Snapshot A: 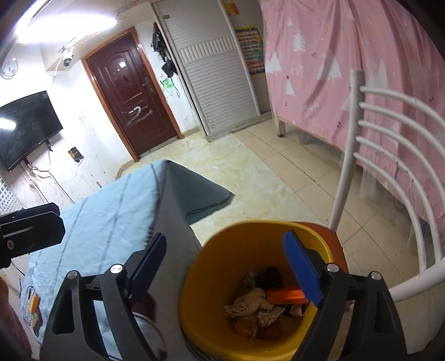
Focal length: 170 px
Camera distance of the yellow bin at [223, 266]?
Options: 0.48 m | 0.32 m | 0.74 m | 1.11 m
0.32 m
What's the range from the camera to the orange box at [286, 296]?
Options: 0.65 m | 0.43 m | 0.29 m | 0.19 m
0.29 m
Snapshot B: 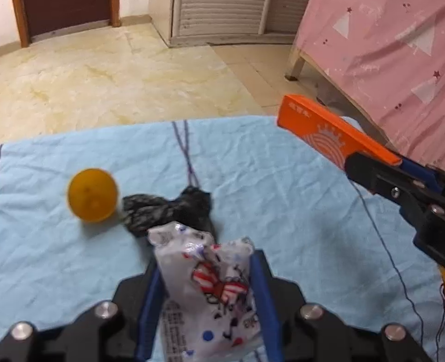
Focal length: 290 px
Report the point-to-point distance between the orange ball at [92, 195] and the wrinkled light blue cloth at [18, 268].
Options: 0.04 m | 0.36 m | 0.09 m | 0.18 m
0.09 m
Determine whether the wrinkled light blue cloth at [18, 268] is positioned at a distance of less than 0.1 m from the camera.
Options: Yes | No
No
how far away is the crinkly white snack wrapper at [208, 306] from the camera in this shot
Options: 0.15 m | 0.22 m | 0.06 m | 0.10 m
0.10 m
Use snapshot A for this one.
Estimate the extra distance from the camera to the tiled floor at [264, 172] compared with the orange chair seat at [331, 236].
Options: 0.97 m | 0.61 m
0.97 m
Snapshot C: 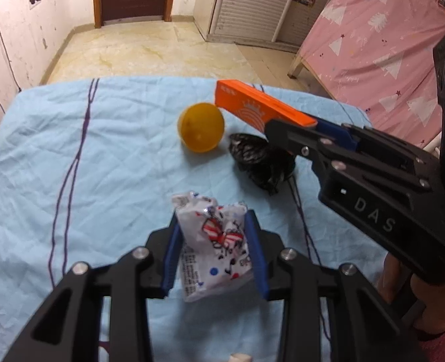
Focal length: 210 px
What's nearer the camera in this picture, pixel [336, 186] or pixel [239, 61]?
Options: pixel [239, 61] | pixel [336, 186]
pixel [336, 186]
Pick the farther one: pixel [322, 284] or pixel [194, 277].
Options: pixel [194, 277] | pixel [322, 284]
pixel [194, 277]
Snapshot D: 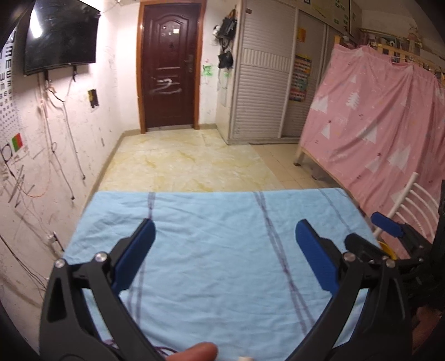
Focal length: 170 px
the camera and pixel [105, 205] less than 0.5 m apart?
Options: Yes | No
Yes
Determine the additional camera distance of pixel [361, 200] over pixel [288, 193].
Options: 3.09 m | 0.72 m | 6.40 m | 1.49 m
0.72 m
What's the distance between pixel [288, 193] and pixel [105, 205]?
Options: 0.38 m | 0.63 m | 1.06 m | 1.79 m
0.38 m
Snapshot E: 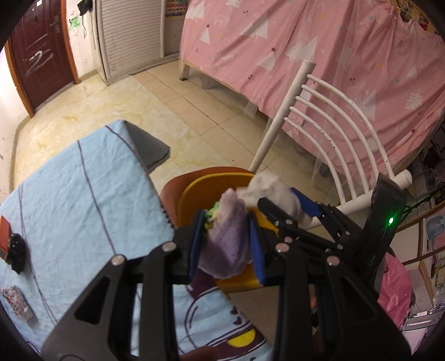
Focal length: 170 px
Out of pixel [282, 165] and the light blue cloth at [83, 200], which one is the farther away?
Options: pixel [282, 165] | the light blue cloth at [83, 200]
pixel [282, 165]
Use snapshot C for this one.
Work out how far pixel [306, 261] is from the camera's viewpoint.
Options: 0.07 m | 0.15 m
0.07 m
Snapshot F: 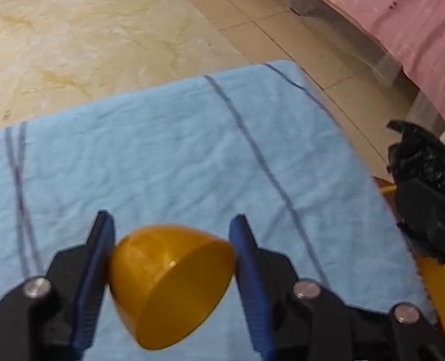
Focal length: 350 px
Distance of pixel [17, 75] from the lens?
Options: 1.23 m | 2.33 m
1.23 m
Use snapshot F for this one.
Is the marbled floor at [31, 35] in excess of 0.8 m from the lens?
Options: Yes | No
Yes
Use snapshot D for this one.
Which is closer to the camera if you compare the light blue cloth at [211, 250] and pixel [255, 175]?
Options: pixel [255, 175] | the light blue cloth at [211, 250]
the light blue cloth at [211, 250]
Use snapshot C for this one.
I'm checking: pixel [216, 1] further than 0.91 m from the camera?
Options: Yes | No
Yes
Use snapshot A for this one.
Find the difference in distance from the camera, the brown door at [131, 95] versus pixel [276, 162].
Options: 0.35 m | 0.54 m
0.54 m
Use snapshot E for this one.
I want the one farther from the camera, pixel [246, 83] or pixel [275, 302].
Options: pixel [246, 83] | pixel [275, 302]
pixel [246, 83]
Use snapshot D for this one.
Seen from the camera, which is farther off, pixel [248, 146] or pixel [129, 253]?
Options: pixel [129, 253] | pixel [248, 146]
pixel [248, 146]
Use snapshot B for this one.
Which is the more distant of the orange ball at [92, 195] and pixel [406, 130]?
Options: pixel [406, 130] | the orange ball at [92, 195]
pixel [406, 130]
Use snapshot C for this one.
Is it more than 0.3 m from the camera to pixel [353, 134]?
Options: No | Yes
No
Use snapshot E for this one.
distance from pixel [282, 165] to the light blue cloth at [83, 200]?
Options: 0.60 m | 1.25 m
1.25 m
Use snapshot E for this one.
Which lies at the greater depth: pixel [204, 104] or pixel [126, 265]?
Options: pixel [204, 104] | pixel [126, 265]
pixel [204, 104]
